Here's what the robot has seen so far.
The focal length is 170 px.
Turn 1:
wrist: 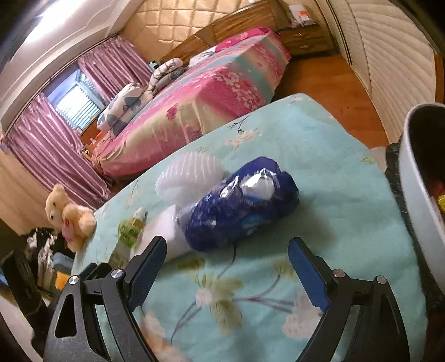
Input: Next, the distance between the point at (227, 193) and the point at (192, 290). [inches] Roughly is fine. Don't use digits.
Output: four inches
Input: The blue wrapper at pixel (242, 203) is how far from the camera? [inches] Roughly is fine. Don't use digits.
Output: four inches
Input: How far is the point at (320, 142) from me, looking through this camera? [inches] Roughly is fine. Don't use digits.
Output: five inches
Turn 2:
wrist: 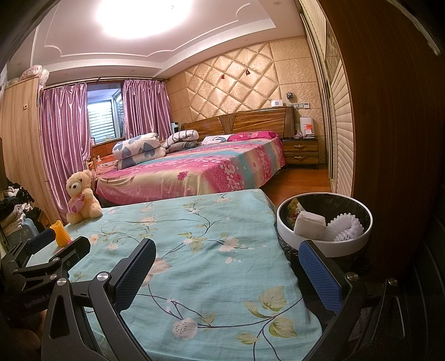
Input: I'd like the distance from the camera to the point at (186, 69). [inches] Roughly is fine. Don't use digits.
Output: one hundred inches
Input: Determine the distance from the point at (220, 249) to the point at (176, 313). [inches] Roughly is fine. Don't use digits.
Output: five inches
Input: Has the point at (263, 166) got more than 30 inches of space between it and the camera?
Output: yes
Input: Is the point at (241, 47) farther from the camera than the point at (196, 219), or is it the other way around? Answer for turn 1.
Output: the point at (241, 47)
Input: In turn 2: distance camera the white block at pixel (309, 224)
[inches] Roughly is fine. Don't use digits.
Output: eight inches
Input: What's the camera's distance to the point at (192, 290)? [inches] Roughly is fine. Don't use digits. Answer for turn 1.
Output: five inches
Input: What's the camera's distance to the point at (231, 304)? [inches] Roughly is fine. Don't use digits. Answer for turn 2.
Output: seven inches
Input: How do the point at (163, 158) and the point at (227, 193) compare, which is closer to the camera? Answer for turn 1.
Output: the point at (227, 193)
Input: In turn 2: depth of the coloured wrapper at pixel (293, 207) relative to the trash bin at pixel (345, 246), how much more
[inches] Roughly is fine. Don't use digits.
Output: five inches
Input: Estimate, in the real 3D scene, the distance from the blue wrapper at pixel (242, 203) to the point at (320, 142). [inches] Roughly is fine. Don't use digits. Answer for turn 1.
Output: four inches
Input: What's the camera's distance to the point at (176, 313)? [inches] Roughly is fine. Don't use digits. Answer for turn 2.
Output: six inches
